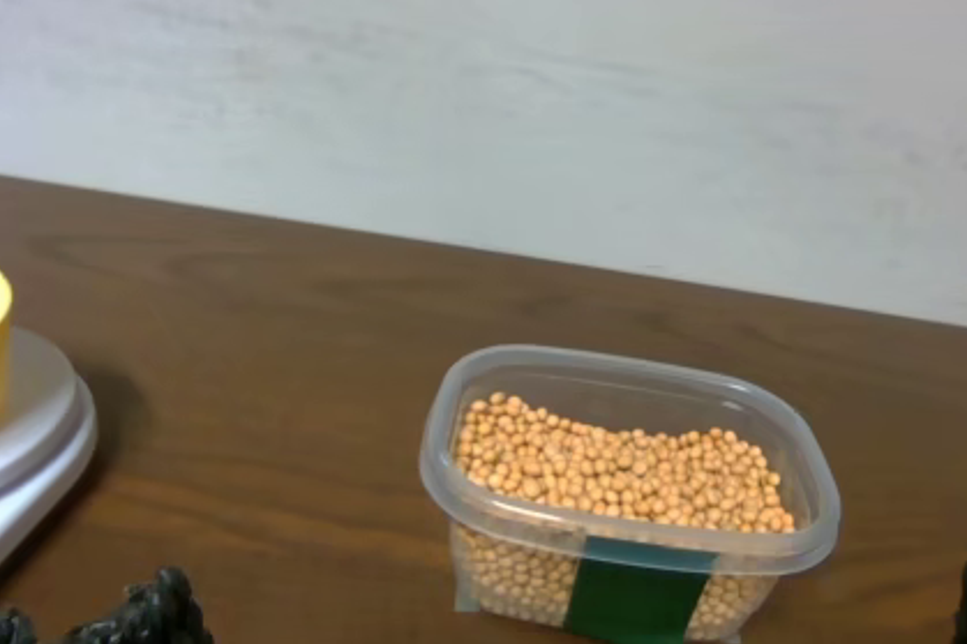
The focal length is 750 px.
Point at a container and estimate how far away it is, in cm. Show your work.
Pixel: (518, 538)
Edge pixels: (421, 471), (838, 520)
Size in pixels = sqrt((838 - 421)^2 + (520 - 471)^2) = 420 px
True size ≈ 15.3 cm
Distance from the camera = focal length * true size / size in pixels = 750 * 15.3 / 420 = 27.3 cm
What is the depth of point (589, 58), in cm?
54.4
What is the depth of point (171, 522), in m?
0.318
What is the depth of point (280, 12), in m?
0.525
